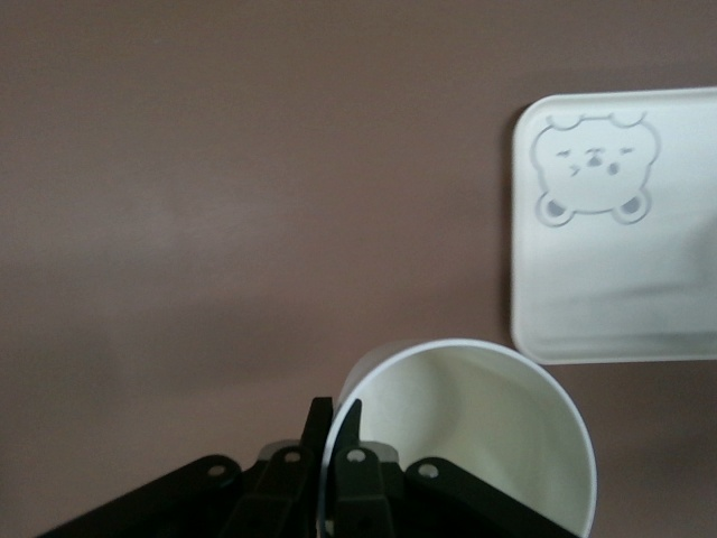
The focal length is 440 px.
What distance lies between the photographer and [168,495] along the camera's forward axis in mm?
100

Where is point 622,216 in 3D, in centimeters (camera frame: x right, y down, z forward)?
(21.7, -4.8, 36.0)

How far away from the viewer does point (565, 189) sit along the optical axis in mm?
358

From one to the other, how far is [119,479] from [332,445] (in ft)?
1.300

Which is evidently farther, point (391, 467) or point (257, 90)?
point (257, 90)

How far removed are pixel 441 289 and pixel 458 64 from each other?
18.5 centimetres

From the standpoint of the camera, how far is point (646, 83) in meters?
0.346

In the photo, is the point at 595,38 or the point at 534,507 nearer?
the point at 534,507

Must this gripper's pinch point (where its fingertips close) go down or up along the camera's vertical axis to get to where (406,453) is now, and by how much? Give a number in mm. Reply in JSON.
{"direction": "down", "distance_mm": 20}

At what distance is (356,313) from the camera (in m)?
0.383

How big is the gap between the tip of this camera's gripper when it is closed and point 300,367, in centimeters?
23.3

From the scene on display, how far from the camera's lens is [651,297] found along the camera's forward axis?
0.368 m

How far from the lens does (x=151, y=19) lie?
0.352 metres

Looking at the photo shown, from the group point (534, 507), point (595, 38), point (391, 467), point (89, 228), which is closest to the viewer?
point (391, 467)

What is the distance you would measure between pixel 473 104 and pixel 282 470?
1.069ft

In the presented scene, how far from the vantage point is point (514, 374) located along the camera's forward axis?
17.1 centimetres

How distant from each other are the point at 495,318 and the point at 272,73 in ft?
0.918

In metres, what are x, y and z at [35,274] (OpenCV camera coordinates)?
(-0.295, 0.000, 0.388)

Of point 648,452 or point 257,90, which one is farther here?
point 648,452

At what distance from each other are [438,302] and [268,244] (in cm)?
15.6

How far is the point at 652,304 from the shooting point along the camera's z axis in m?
0.369

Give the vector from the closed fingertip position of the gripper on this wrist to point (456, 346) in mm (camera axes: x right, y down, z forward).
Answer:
(51, -31, 25)

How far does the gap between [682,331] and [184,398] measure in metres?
0.448

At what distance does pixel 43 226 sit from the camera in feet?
1.250

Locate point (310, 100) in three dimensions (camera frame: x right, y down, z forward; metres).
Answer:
(-0.042, -0.143, 0.357)

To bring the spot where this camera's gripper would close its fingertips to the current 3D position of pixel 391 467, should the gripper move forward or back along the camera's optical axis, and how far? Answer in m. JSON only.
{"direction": "back", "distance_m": 0.042}

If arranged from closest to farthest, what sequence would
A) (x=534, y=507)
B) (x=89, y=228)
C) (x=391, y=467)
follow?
(x=391, y=467) < (x=534, y=507) < (x=89, y=228)
